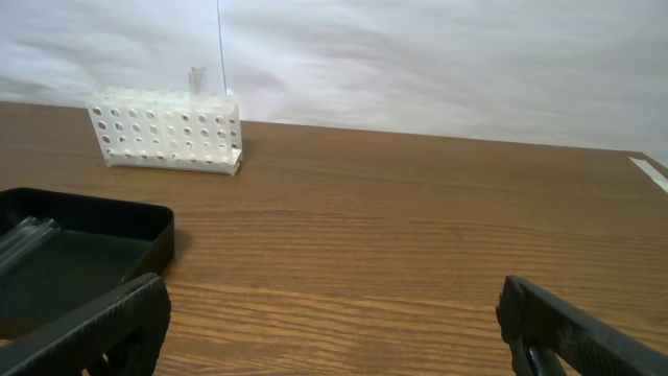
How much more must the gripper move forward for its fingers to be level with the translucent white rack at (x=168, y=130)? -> 34.3cm
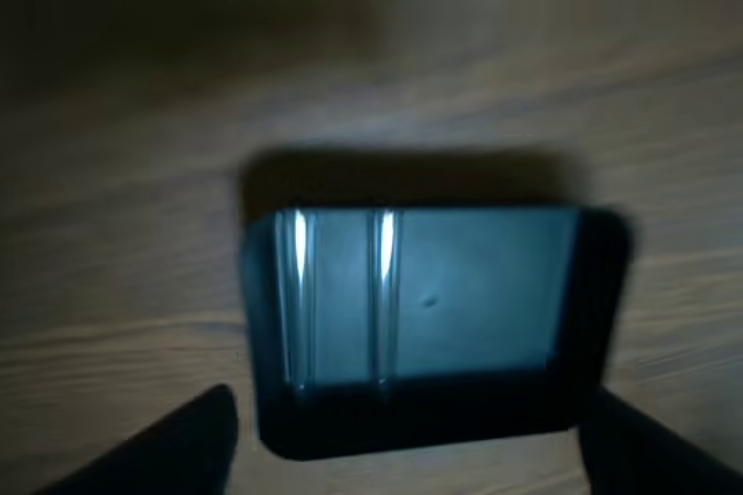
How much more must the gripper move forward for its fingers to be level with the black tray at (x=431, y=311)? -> 14.1cm
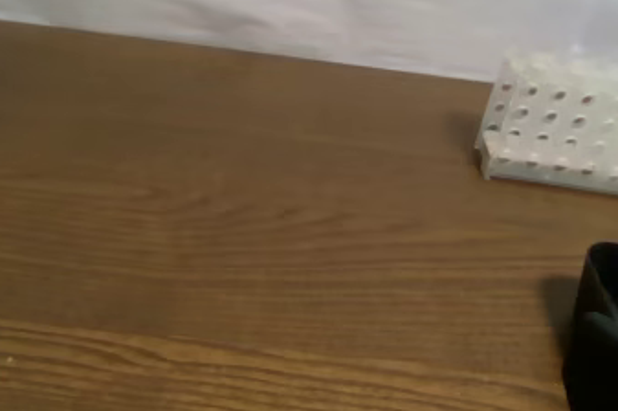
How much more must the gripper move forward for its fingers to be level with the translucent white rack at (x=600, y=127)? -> 35.0cm
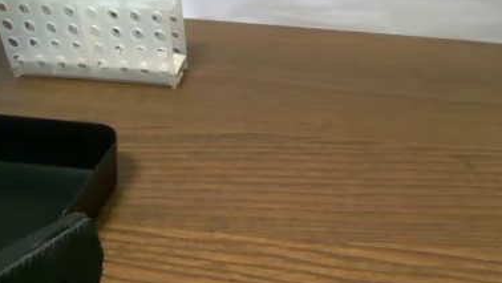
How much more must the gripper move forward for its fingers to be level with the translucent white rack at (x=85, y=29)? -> 35.0cm
